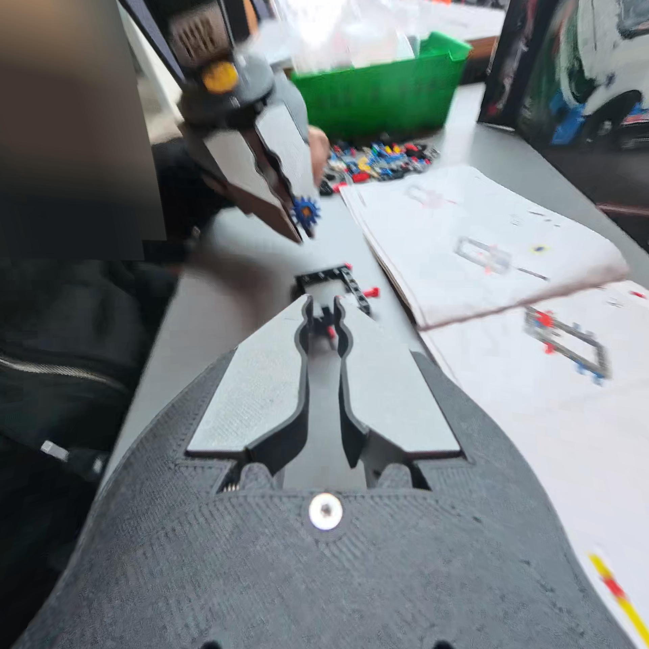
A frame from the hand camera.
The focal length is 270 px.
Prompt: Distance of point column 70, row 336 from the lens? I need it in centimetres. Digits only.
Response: 22.3

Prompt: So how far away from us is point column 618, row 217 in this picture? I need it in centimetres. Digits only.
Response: 28.5

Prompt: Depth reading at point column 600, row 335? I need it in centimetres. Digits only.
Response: 20.7

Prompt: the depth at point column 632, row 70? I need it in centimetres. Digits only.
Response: 26.9

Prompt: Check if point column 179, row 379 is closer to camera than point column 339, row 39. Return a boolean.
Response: true

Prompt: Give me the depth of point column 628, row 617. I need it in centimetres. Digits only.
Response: 12.1

